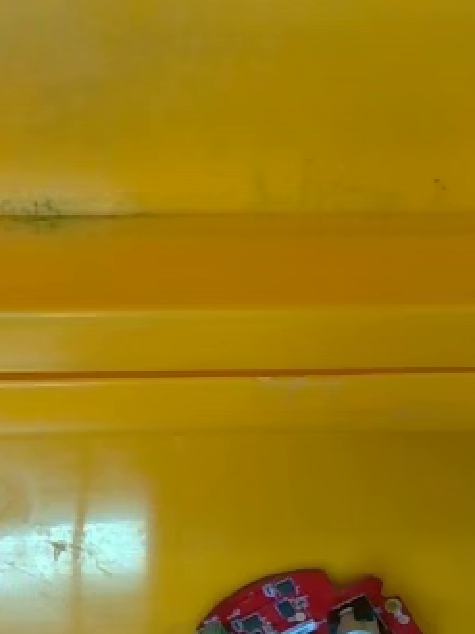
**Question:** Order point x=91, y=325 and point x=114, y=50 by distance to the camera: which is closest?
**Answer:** It looks like point x=91, y=325 is nearer.

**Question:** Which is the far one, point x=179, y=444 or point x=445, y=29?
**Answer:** Point x=179, y=444.

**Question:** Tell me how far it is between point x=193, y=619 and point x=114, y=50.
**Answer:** Estimated: 20.1 centimetres.

